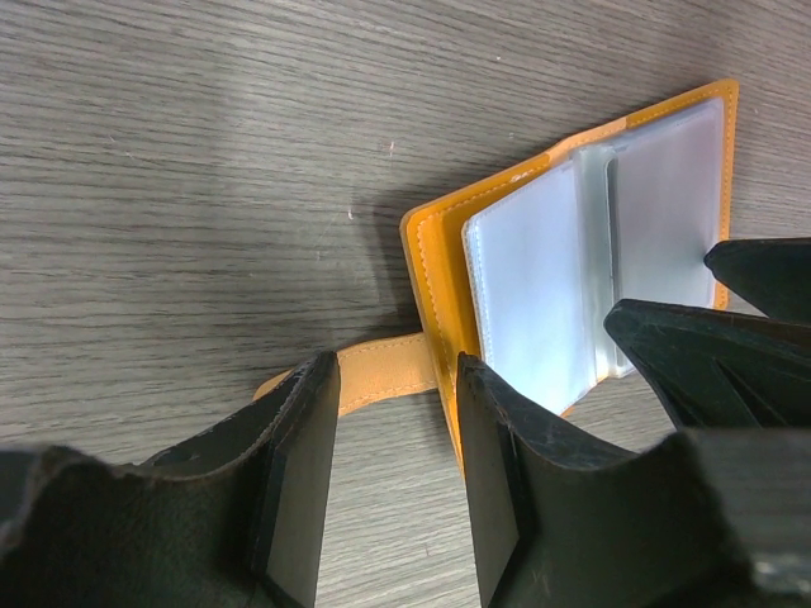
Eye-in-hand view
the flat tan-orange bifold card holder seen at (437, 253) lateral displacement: Right: 1.2cm.
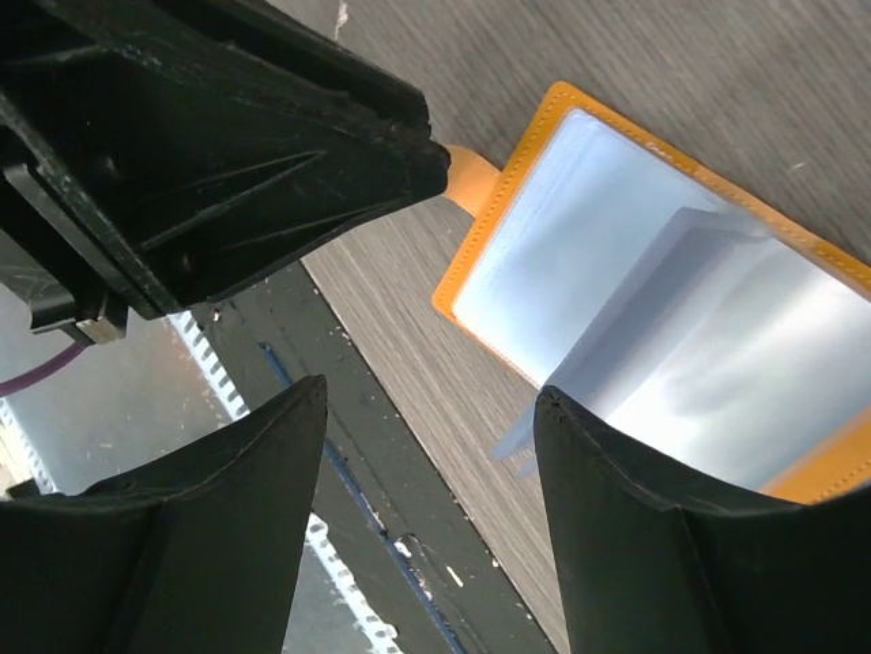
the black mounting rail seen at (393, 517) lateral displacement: Left: 2.1cm.
